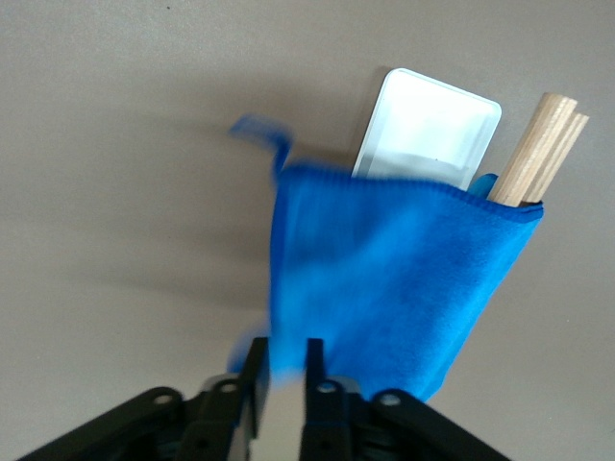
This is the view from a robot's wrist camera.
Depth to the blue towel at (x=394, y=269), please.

0.230 m.

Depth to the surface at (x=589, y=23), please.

0.305 m.

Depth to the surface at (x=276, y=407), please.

0.407 m.

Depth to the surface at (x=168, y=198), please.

0.292 m.

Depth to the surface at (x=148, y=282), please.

0.317 m.

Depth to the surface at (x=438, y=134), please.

0.309 m.

